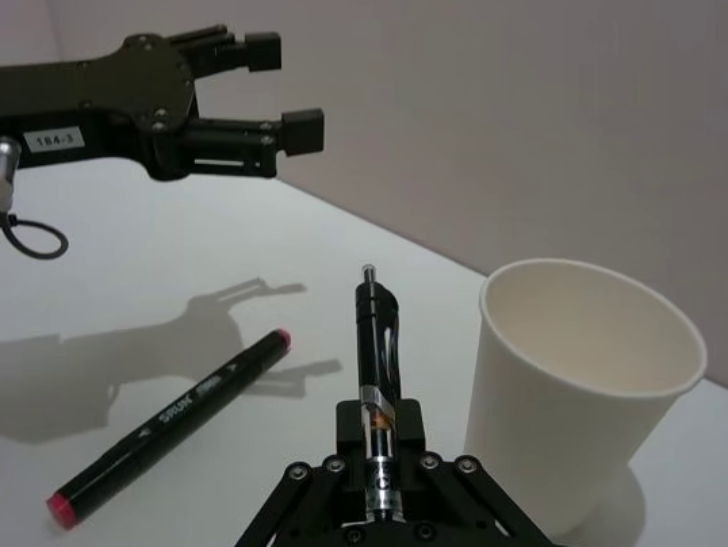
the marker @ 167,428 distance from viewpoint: 271 millimetres
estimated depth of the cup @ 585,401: 185 millimetres
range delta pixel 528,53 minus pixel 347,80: -109 millimetres
